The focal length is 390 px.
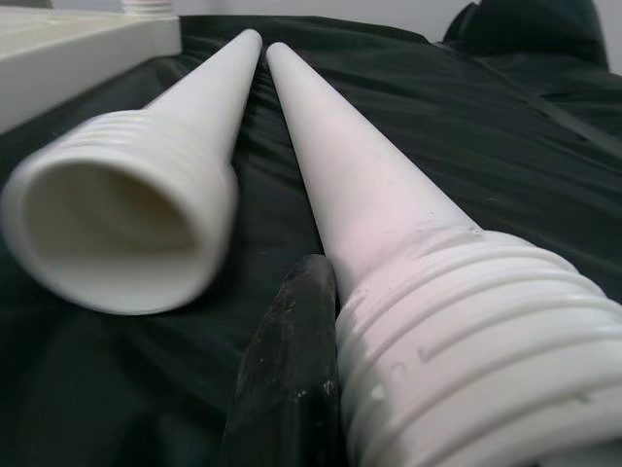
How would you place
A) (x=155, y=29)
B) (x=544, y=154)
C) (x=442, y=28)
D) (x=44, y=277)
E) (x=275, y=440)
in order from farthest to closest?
1. (x=442, y=28)
2. (x=155, y=29)
3. (x=544, y=154)
4. (x=44, y=277)
5. (x=275, y=440)

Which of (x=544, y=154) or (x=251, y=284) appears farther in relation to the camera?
(x=544, y=154)

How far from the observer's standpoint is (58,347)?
0.09 meters

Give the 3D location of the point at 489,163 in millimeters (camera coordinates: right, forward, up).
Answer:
(94, 206, 35)

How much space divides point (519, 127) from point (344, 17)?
0.33m

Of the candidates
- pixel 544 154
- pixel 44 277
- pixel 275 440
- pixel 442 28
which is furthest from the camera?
pixel 442 28

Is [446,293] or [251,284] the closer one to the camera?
[446,293]

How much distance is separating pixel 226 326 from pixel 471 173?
0.15m

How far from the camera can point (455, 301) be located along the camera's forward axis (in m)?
0.07

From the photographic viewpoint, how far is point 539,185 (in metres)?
0.19

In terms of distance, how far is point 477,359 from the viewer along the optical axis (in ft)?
0.20

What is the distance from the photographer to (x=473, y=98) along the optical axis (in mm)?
331

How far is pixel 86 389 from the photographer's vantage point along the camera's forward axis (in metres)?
0.08

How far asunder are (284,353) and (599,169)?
23.3 cm

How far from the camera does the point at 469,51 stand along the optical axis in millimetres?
493

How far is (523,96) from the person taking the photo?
35.6cm

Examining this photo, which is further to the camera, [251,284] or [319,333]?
[251,284]

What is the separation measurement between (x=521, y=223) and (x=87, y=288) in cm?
15.3

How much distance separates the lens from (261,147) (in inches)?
8.31

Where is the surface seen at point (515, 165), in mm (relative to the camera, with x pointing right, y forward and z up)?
(108, 207, 34)

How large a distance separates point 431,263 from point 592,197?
15.3 cm

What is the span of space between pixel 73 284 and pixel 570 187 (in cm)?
20.9

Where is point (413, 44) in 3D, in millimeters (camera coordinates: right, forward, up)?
(130, 498, 236)
